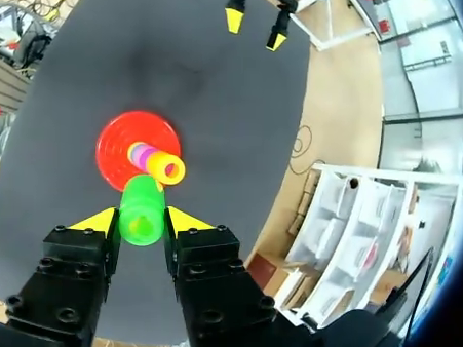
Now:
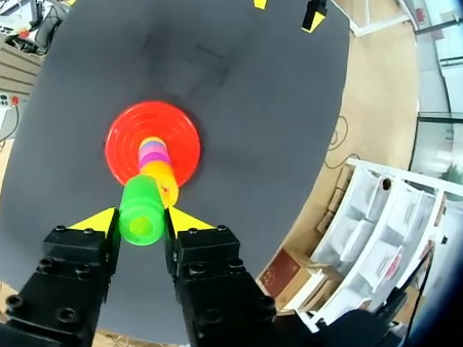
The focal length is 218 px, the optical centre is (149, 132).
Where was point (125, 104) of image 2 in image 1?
[113, 114]
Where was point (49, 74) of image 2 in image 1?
[41, 85]
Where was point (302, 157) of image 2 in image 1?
[270, 158]
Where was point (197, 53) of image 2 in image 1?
[176, 69]
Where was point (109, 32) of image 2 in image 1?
[98, 48]
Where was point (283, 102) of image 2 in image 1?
[251, 110]
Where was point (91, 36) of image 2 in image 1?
[82, 51]
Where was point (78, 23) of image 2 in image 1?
[69, 37]
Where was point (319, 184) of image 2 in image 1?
[286, 189]
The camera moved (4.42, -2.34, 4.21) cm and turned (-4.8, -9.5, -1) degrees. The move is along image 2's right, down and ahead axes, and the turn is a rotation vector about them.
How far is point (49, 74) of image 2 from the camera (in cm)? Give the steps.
In image 1: (41, 85)
Lens distortion: too large to triangulate
Depth by eye ≈ 39.5 cm
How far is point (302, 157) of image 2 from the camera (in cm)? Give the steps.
In image 1: (270, 158)
Lens distortion: too large to triangulate
Depth by eye ≈ 39.4 cm
